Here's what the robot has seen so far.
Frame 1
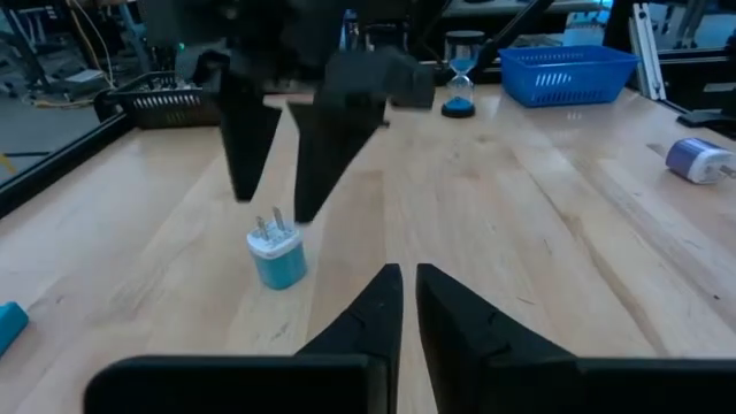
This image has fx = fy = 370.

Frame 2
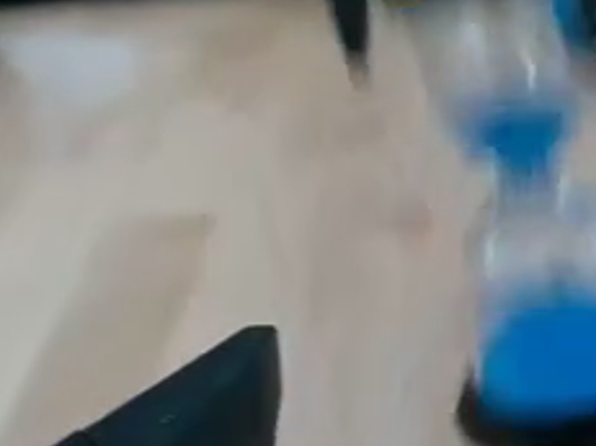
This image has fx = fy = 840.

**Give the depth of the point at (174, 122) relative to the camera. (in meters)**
0.446 m.

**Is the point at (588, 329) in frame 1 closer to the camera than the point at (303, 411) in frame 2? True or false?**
True.

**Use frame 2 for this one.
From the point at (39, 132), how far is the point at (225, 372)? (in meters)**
0.395 m.

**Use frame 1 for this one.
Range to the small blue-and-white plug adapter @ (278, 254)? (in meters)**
0.230 m.

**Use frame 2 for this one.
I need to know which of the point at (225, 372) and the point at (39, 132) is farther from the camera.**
The point at (39, 132).

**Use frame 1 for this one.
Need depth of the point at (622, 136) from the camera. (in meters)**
0.413 m.

